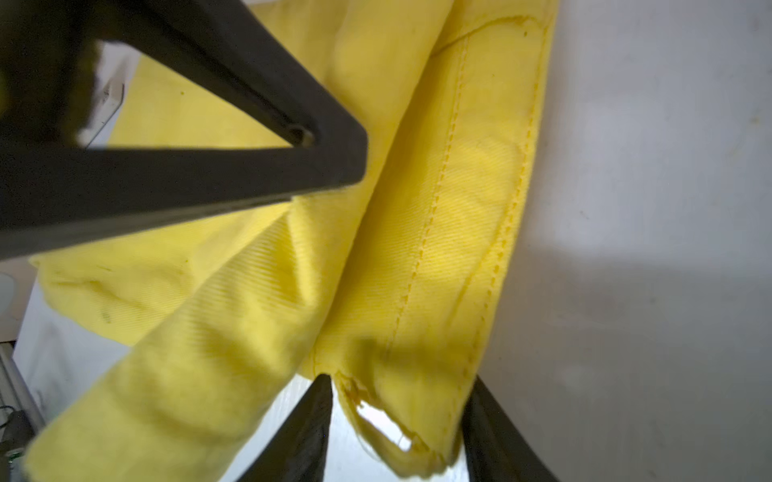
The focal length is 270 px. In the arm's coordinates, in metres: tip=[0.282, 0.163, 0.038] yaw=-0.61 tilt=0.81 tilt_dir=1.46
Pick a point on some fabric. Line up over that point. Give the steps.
Fabric: at (231, 297)
Going straight down, the gripper lands at: (395, 389)
Offset right in the picture ≈ -0.042 m
Offset up in the picture ≈ 0.029 m
Picture right, in the arm's axes = (cos(yaw), sin(yaw)) = (cos(-0.61), sin(-0.61)) = (0.820, -0.573)
Picture up, in the arm's axes = (-sin(yaw), cos(yaw)) = (0.573, 0.820)
Move = offset right × picture right + offset up × picture up = -0.042 × (0.820, -0.573) + 0.029 × (0.573, 0.820) = (-0.018, 0.048) m
Target = tip + move = (0.282, 0.163) + (-0.018, 0.048) = (0.264, 0.211) m
Distance to move = √((-0.018)² + 0.048²) = 0.051 m
Lined up to begin with (within 0.02 m)? 0.051 ≥ 0.02, so no
